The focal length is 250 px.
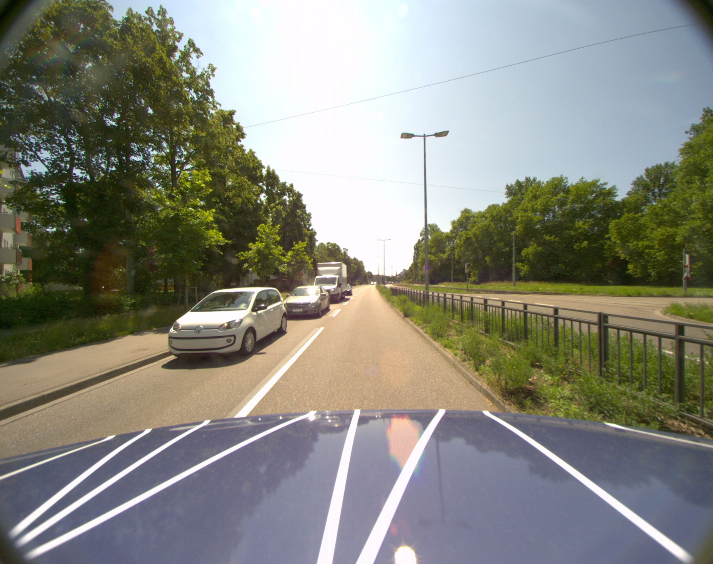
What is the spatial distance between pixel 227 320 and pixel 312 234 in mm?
34969

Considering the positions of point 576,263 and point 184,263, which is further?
point 576,263

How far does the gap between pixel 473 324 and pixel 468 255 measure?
65.5m

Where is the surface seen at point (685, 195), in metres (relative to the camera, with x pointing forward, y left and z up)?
(32.97, -43.16, 11.70)

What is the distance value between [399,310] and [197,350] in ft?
30.0

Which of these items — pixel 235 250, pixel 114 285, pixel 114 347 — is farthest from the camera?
pixel 235 250

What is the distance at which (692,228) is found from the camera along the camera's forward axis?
93.0 ft

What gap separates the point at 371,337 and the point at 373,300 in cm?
1446

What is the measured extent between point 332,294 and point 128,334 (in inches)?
479

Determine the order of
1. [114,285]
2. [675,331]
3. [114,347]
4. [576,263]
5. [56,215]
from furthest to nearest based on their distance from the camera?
[576,263] → [114,285] → [56,215] → [675,331] → [114,347]

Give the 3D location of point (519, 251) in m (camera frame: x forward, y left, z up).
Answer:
(58.45, -37.79, 7.81)

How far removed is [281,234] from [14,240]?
26.6 meters

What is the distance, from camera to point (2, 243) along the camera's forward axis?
20224mm

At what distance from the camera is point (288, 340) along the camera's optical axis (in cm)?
747

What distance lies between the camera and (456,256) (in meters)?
71.6

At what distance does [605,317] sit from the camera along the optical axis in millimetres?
10875

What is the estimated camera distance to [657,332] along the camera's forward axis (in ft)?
26.0

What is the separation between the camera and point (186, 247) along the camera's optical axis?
401 inches

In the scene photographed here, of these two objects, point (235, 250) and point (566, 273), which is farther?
point (566, 273)

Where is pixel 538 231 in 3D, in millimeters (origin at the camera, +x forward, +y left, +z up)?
(53275, -38362, 11264)

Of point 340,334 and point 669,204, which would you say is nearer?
point 340,334

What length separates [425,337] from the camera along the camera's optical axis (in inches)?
263

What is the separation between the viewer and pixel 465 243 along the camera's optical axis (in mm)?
68128
